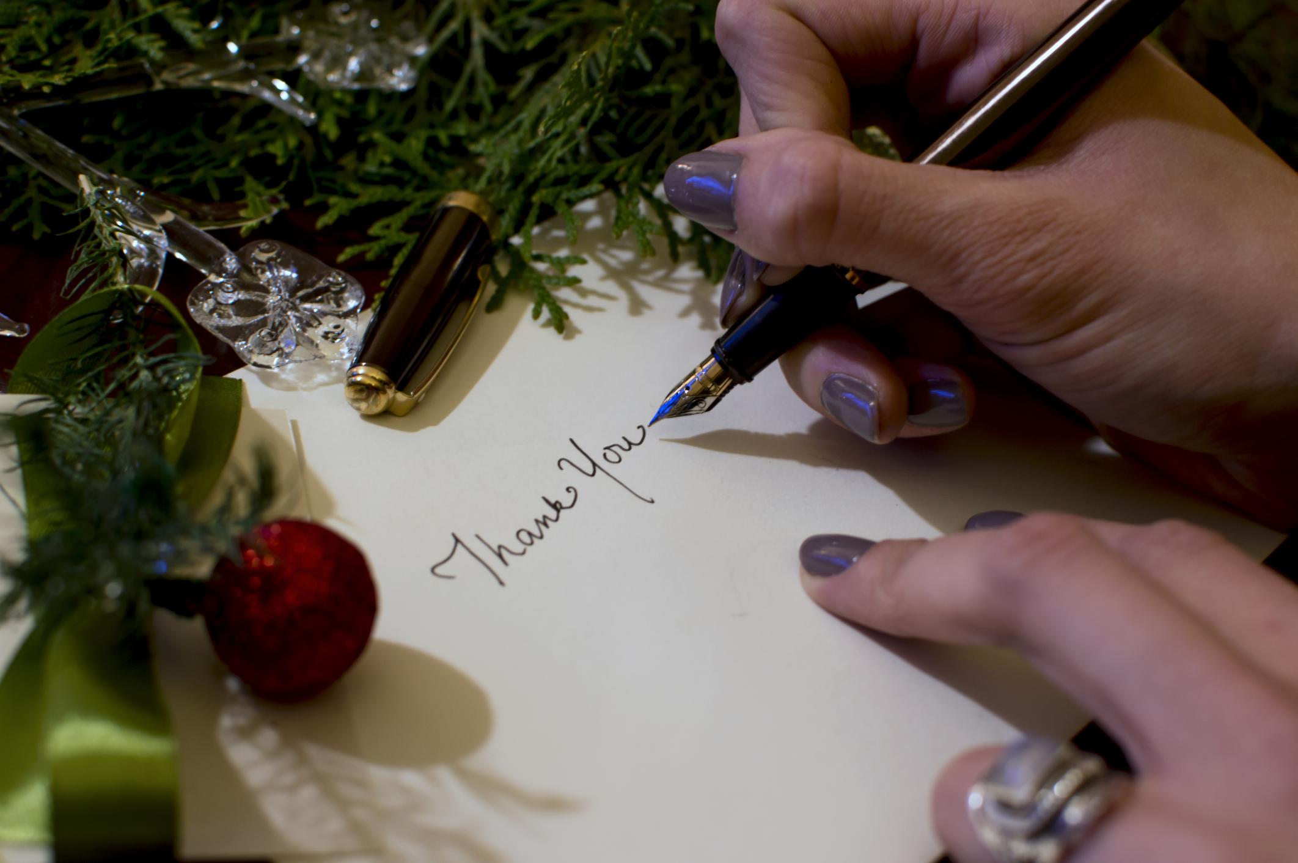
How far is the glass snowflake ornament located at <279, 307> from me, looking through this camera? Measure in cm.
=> 24.9
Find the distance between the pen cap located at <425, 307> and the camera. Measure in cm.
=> 24.9
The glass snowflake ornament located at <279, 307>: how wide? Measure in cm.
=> 4.3
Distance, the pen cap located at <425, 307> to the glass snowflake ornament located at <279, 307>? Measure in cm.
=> 3.7
